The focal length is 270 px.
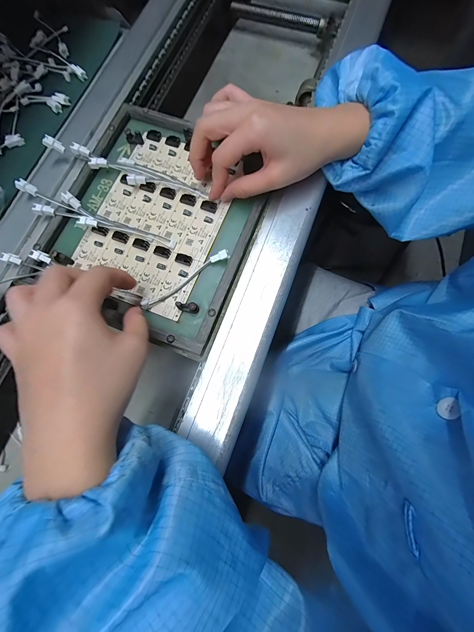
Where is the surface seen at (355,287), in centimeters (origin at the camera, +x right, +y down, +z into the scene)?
(20.9, -5.0, 47.8)

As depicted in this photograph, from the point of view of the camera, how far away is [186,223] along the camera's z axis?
0.287 m

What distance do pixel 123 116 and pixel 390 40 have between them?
171.8 cm

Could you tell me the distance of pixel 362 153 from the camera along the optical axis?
253mm

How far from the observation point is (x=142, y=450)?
0.153 m

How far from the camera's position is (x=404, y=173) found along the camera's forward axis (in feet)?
0.853

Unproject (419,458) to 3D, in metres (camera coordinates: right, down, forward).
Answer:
(0.147, 0.115, 0.218)

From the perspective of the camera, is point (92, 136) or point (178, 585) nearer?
point (178, 585)

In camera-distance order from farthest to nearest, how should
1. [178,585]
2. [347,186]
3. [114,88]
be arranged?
[114,88] > [347,186] > [178,585]

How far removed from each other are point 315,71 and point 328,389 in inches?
21.58

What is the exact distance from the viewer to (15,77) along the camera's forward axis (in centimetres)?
32.7

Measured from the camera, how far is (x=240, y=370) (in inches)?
9.35

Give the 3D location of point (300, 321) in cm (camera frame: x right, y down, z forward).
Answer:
(11.8, 1.0, 50.1)

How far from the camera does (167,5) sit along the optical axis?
0.351 metres

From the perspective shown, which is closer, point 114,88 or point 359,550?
point 359,550

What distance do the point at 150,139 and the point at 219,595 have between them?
1.338ft

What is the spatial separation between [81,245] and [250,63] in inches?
17.98

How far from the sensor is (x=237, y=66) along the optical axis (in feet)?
1.536

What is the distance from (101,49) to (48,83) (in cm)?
8.3

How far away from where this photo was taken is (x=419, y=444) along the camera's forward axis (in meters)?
0.228

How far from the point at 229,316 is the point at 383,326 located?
0.675 feet

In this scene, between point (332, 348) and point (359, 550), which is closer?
point (359, 550)

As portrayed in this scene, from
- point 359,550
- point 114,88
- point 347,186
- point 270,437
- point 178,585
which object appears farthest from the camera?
point 270,437
